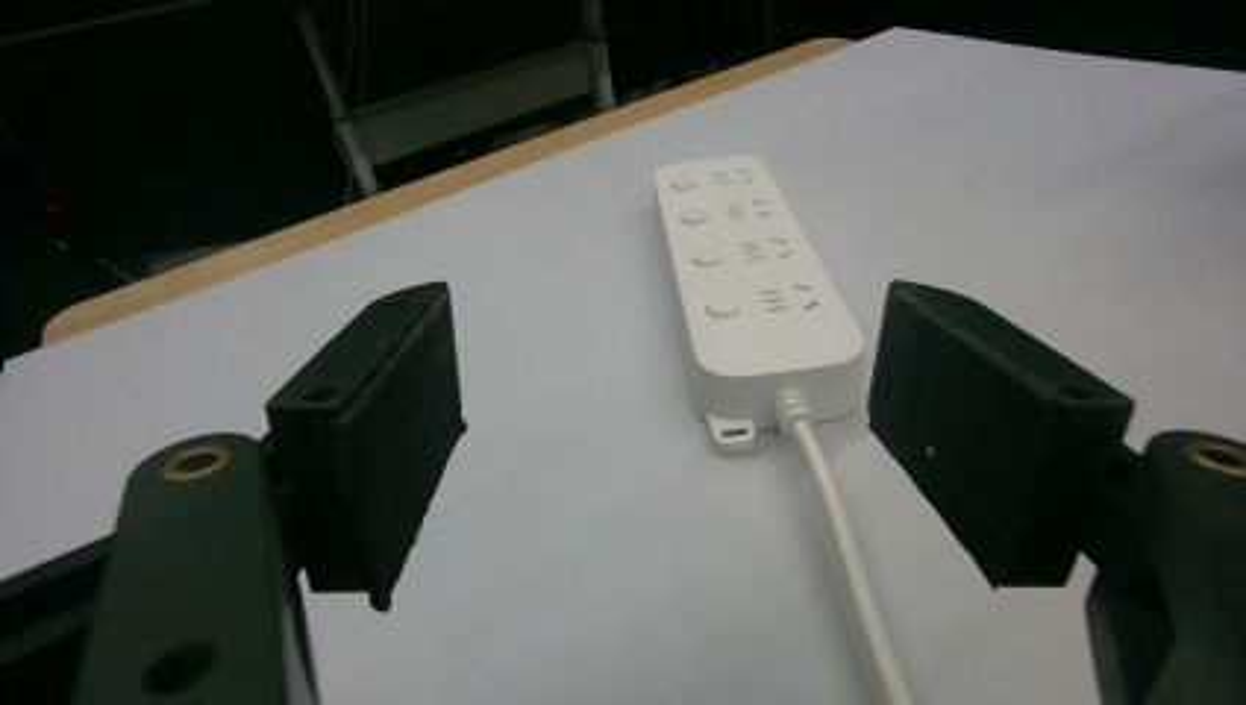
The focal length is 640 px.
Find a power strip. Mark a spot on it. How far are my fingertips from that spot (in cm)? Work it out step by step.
Where the fingertips would meet: at (651, 325), depth ≈ 10.8 cm
Power strip: at (771, 342), depth ≈ 26.3 cm
Ahead = object depth - fingertip depth = 26.3 - 10.8 = 15.5 cm
Right of the fingertips ≈ 5.6 cm
Down from the fingertips ≈ 0.0 cm
Distance = √(ahead² + right² + down²) = √(15.5² + 5.6² + 0.0²) = 16.5 cm
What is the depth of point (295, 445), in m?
0.072
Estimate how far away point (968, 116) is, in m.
0.482
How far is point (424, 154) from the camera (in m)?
1.980
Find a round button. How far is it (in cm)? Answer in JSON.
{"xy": [721, 306], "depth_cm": 28.4}
